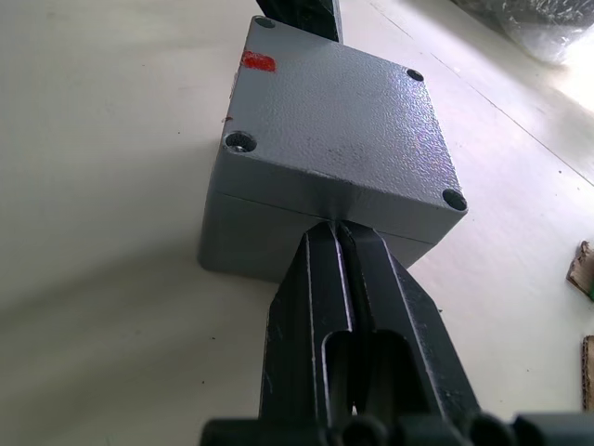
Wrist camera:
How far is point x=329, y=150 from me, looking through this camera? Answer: It's about 9.6 centimeters away.
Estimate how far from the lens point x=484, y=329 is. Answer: That's 15.1 centimeters.
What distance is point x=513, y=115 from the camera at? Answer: Roughly 29.7 centimeters.
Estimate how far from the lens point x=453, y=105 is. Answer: Point x=453, y=105 sits about 27.4 centimeters away.
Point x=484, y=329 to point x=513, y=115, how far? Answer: Looks like 22.0 centimeters.
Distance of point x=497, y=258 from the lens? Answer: Roughly 18.2 centimeters from the viewpoint.
